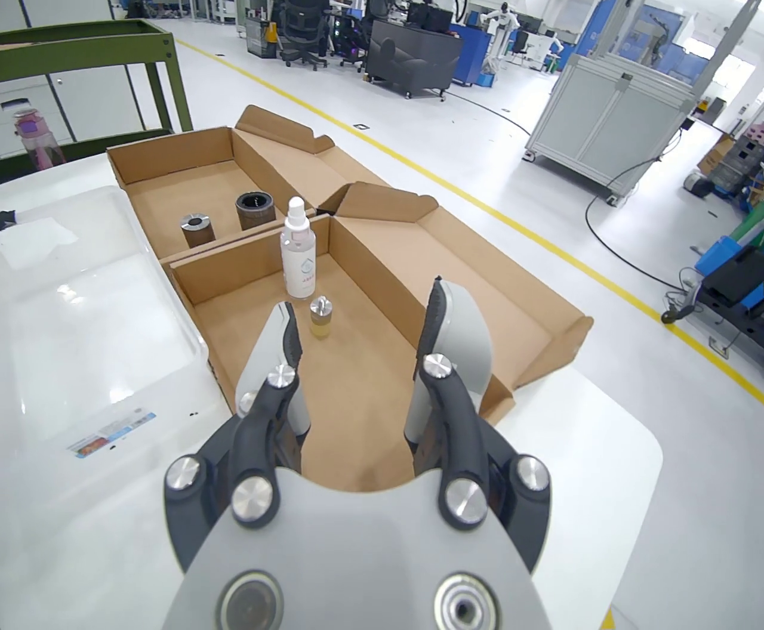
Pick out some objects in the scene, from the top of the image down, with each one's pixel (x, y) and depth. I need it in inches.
black office chair: [303, 22], 141.5 in
blue cabinet: [476, 41], 152.3 in
black office chair: [519, 46], 227.5 in
white metal cabinet: [96, 102], 56.6 in
white metal cabinet: [605, 120], 85.0 in
open cardboard box: [165, 179], 20.3 in
metal cylinder: [254, 209], 15.2 in
metal cylinder: [197, 228], 14.9 in
white spray bottle: [298, 240], 12.5 in
open cardboard box: [381, 250], 15.3 in
small glass jar: [321, 309], 13.0 in

